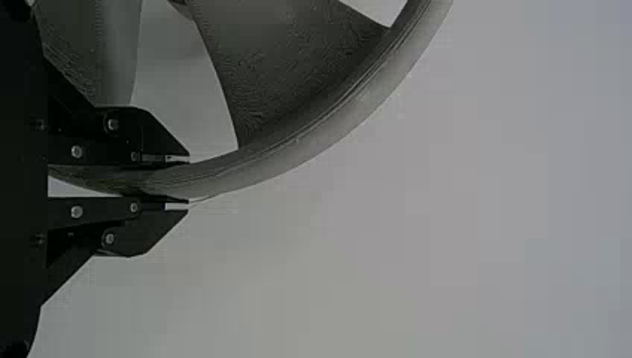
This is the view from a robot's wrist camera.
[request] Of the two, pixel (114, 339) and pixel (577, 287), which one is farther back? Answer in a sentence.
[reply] That would be pixel (114, 339).
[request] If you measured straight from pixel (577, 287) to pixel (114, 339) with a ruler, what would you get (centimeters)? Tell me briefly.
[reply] Roughly 34.2 centimeters in a straight line.
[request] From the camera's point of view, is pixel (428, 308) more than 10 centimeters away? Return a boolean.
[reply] true
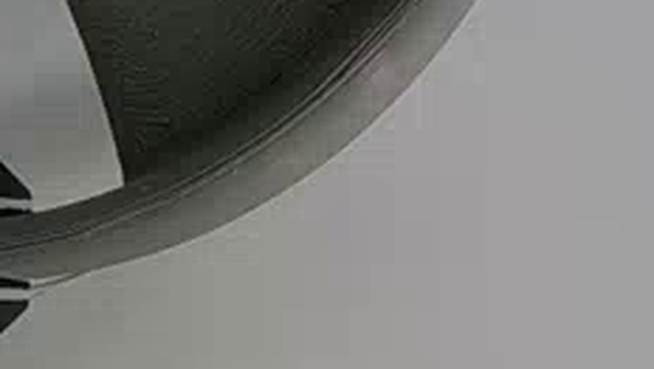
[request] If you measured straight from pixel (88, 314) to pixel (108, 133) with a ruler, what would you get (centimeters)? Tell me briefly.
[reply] Roughly 11.5 centimeters in a straight line.
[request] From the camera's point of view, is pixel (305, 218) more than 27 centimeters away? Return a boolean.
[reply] true
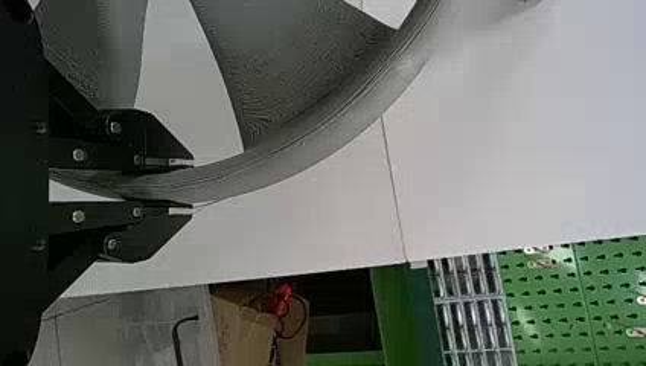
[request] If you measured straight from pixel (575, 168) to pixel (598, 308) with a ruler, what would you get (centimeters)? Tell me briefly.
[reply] Roughly 103.5 centimeters in a straight line.
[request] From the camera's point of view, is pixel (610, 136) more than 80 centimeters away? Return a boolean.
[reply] false
